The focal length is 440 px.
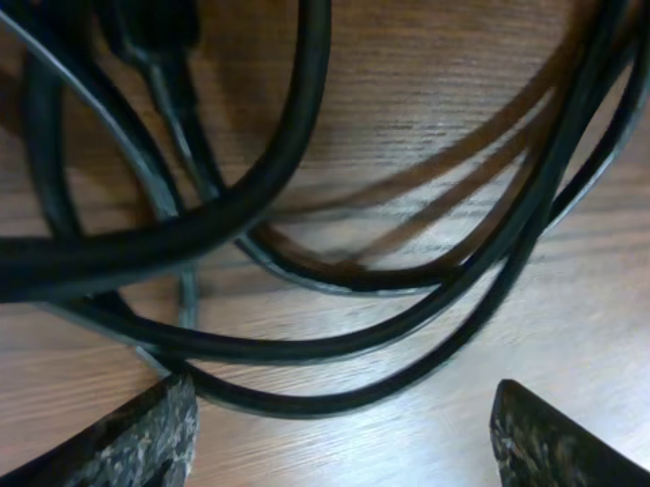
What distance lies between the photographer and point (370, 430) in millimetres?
171

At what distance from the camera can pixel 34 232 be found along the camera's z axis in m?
0.095

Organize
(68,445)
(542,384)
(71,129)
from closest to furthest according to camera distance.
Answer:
(68,445) → (71,129) → (542,384)

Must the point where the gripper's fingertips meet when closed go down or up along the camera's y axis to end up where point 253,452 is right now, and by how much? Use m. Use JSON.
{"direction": "down", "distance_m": 0.038}

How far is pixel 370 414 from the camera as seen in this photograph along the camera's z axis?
0.543ft

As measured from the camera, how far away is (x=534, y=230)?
0.138m

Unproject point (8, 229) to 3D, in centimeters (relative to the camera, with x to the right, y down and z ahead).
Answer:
(-6.4, -0.3, 9.3)

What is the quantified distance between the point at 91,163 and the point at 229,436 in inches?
3.80

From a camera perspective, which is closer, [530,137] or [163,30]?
[163,30]

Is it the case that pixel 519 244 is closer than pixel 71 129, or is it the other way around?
pixel 71 129

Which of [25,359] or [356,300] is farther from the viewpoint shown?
[356,300]

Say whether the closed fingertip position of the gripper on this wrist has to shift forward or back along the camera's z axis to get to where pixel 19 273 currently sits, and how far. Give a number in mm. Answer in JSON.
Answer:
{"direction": "back", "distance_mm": 35}

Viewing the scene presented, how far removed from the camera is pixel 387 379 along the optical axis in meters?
0.159

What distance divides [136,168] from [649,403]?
1.067ft

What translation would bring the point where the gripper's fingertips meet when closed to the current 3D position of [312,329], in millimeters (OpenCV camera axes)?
(-9, -8, 40)

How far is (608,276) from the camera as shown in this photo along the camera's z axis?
179 mm

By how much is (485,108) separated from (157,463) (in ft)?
0.371

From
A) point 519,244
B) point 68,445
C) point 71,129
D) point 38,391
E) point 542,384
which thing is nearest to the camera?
point 68,445

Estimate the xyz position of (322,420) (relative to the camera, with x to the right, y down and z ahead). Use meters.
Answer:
(0.000, 0.063, 0.158)

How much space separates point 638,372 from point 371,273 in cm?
20.6

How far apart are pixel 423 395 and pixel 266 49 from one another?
13.9 centimetres

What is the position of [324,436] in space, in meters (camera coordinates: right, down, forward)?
(0.000, 0.071, 0.162)

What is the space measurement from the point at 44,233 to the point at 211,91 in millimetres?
46

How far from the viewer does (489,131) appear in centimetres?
12.2

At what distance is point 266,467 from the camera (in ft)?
0.522

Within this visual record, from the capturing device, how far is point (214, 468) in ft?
0.491

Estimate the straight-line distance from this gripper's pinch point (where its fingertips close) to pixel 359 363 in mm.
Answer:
55
